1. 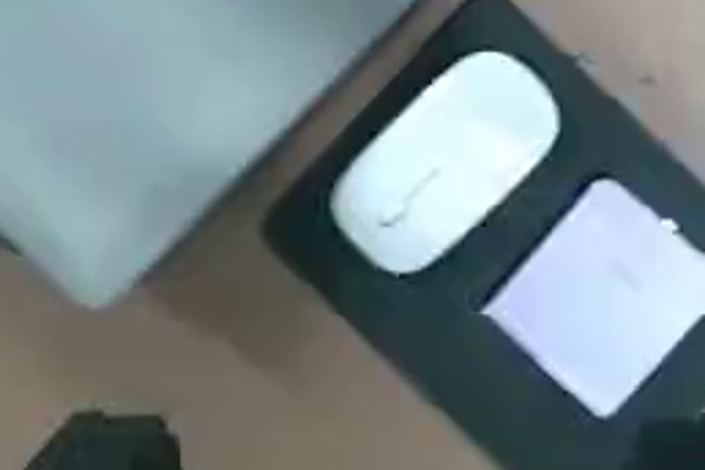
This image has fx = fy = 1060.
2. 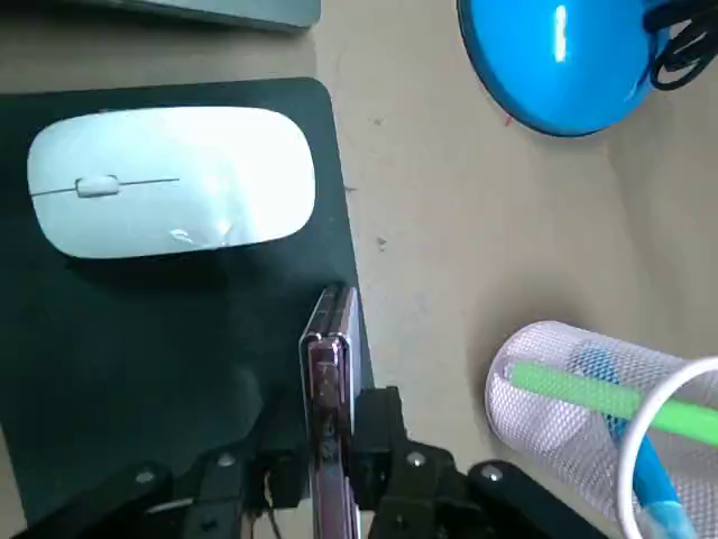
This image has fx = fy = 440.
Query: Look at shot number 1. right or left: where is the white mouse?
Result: right
